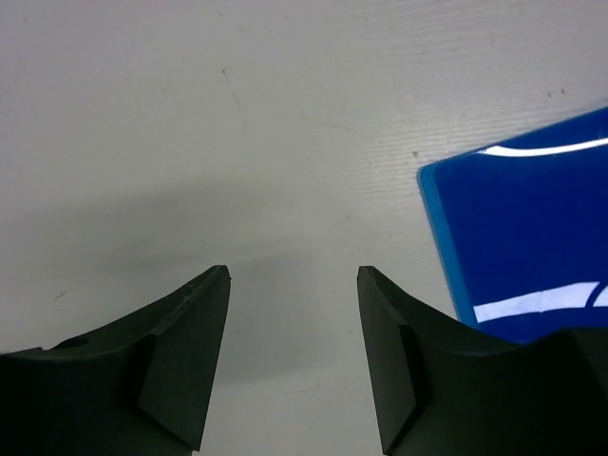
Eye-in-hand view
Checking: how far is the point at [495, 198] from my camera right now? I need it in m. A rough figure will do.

Depth: 0.22 m.

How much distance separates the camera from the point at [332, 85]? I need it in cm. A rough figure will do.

Around 22 cm.

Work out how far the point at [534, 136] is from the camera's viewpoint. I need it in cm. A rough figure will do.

Maybe 22 cm.

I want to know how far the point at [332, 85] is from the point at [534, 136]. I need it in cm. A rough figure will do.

It's about 12 cm.

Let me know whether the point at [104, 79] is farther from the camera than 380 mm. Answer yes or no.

no

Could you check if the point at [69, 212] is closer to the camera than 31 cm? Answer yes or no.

yes

